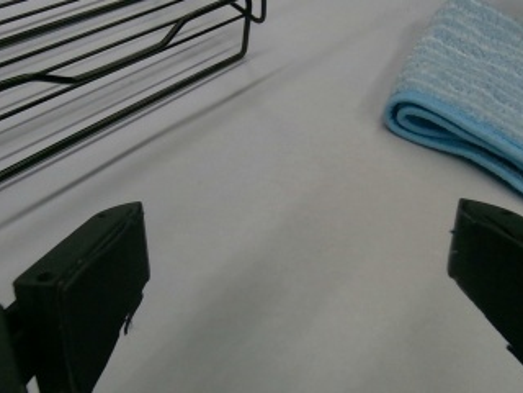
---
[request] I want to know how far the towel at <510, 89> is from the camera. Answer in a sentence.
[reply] I'd estimate 9.0in.
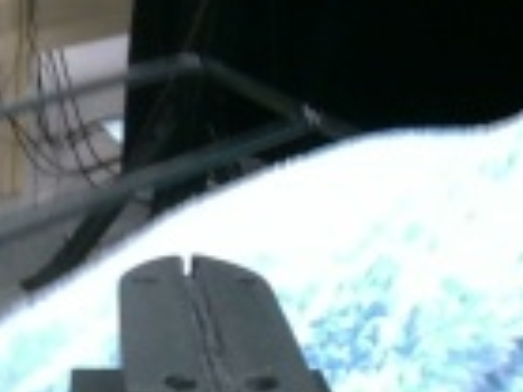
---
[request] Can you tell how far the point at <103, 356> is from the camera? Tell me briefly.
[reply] Close to 4.1in.
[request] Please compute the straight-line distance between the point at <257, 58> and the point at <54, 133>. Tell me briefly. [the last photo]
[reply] Just about 23.5in.
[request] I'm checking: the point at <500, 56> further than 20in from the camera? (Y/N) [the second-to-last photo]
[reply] N
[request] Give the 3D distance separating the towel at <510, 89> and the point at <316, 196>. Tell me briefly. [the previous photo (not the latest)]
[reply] Best guess: 6.1in.
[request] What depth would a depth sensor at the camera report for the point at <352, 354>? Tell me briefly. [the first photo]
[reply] 5.8in or so.
